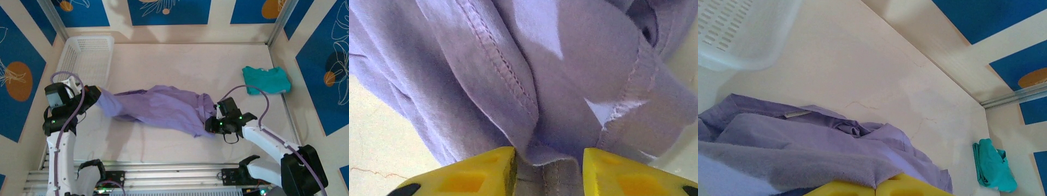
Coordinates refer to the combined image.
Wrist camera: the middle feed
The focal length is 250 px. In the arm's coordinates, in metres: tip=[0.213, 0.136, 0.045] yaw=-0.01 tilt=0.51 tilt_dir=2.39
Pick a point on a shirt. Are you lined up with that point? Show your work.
Shirt: at (554, 34)
Where the gripper would land: (550, 159)
Error right in the image ~ 0.005 m
Error up in the image ~ 0.047 m
Image right, in the arm's axes = (cos(yaw), sin(yaw)) = (cos(-0.01), sin(-0.01)) = (1.000, -0.010)
Image up, in the arm's axes = (-sin(yaw), cos(yaw)) = (0.010, 1.000)
Move = error right * image right + error up * image up = 0.005 * (1.000, -0.010) + 0.047 * (0.010, 1.000) = (0.005, 0.047) m
New position = tip + move = (0.213, 0.136) + (0.005, 0.047) = (0.218, 0.183) m
Length of the move = sqrt(0.005**2 + 0.047**2) = 0.047 m
Lined up (within 0.02 m)? 0.047 >= 0.02, so no
